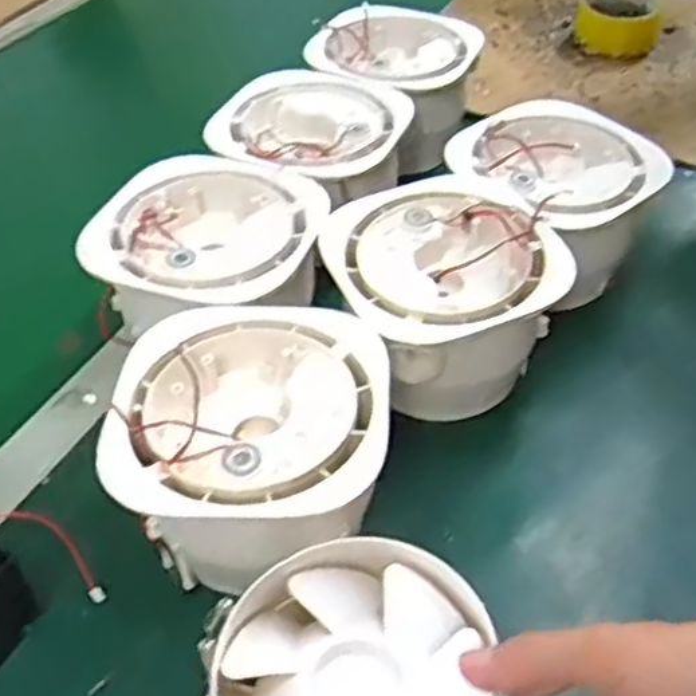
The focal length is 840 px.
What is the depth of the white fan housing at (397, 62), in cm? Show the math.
Opposite edges: (322, 26), (439, 165)
Actual span ≈ 16.2 cm
Span in the image = √((439 − 322)² + (165 − 26)²) = 182 px
Distance = focal length × actual span ÷ span in the image = 840 × 16.2 ÷ 182 = 74.8 cm
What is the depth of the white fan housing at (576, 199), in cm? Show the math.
Opposite edges: (470, 124), (602, 294)
Actual span ≈ 16.1 cm
Span in the image = √((602 − 470)² + (294 − 124)²) = 215 px
Distance = focal length × actual span ÷ span in the image = 840 × 16.1 ÷ 215 = 62.9 cm
